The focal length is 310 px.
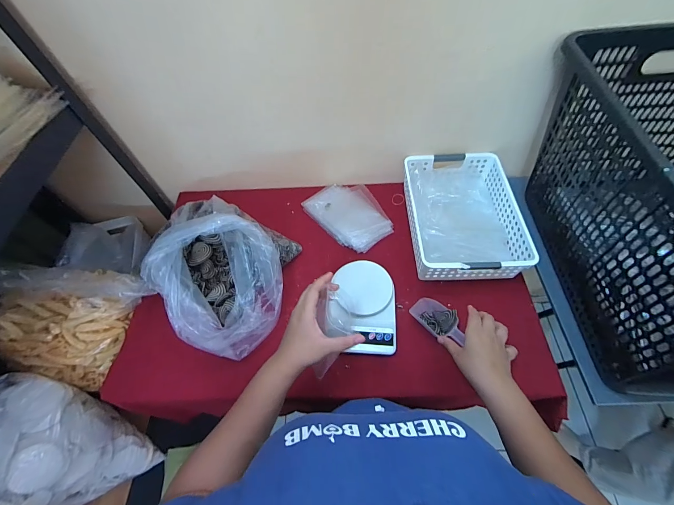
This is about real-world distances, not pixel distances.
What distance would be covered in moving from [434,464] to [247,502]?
0.497 ft

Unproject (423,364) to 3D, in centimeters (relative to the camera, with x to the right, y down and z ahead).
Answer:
(14.9, 19.4, 53.4)

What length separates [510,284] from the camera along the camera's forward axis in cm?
62.3

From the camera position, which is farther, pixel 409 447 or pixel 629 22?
pixel 629 22

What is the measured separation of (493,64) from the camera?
2.027ft

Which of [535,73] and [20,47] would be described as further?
[535,73]

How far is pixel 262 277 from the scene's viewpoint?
594mm

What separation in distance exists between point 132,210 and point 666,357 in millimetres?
1134

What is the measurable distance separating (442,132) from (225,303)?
0.599 meters

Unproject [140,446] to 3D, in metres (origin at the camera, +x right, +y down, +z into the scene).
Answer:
(-0.414, 0.406, 0.635)

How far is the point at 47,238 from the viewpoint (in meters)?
0.763

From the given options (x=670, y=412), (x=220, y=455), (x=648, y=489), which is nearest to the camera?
(x=220, y=455)

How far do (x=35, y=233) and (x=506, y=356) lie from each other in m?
1.047

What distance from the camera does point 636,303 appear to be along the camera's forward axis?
407 mm

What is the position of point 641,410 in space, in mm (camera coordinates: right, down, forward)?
(1129, 586, 1155)

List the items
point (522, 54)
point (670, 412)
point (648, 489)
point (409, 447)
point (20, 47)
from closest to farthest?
1. point (409, 447)
2. point (20, 47)
3. point (522, 54)
4. point (648, 489)
5. point (670, 412)

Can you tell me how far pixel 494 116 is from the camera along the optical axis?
26.70 inches

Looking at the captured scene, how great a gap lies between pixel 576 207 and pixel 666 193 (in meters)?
0.162

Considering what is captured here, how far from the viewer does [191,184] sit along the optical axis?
759mm

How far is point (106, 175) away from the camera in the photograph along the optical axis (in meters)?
0.784

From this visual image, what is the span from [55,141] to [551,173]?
0.848 m

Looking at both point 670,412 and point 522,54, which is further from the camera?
point 670,412

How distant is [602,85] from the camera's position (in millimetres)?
421
